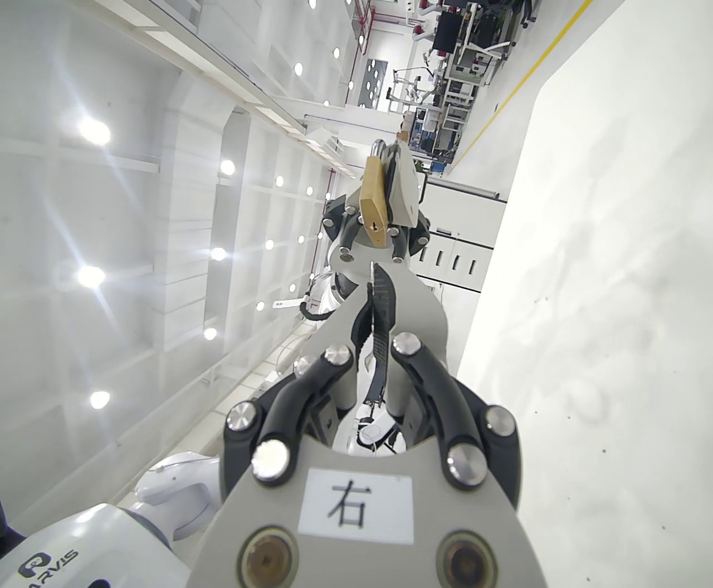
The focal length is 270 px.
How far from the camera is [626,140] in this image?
228 mm

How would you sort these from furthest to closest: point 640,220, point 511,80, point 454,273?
point 511,80
point 454,273
point 640,220

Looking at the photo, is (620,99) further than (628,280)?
Yes

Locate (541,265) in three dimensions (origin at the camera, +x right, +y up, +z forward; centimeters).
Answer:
(22.9, 1.4, 33.6)

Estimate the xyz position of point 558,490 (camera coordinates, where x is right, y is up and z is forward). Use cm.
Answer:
(17.2, -18.9, 21.4)

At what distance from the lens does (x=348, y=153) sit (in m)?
6.335

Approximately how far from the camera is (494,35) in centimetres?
359.7

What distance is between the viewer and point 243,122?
13.846ft

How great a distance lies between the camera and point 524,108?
103.28 inches

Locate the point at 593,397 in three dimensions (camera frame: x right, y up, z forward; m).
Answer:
(0.189, -0.100, 0.207)

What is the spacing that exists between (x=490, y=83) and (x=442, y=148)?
145.5cm

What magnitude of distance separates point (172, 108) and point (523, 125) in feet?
13.419

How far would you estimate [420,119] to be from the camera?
5536mm

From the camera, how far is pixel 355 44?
578.8 cm

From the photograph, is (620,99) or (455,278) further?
(455,278)

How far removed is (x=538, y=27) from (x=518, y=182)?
3699 millimetres

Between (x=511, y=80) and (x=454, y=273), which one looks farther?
(x=511, y=80)

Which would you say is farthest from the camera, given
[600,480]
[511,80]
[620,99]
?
[511,80]

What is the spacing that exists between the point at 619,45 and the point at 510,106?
12.054 feet

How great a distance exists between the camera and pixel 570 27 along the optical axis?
1.881m

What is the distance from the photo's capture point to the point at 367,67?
19.344ft

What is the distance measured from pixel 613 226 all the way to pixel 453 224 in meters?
1.804

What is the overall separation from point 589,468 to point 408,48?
7442 millimetres
